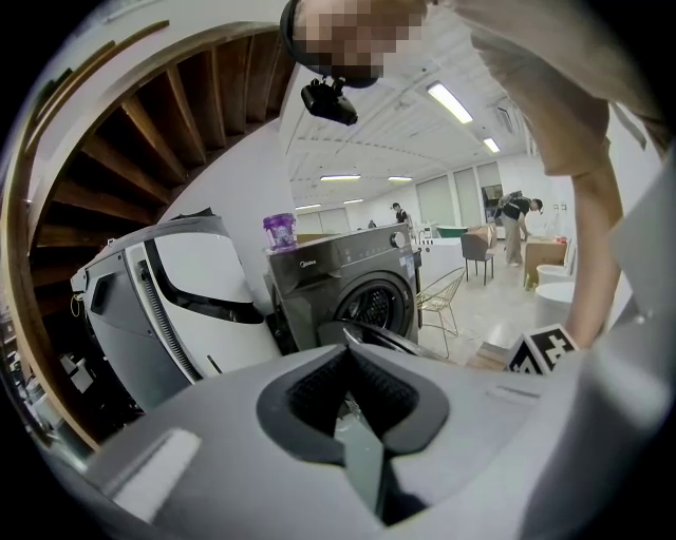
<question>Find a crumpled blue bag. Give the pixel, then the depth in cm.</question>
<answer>I can't tell, because I don't see any crumpled blue bag.</answer>
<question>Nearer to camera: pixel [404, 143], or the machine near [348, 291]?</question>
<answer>The closer one is the machine near [348, 291].</answer>
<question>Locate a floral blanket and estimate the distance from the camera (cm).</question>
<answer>I can't see the floral blanket here.</answer>
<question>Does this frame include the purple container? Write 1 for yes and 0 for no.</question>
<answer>1</answer>
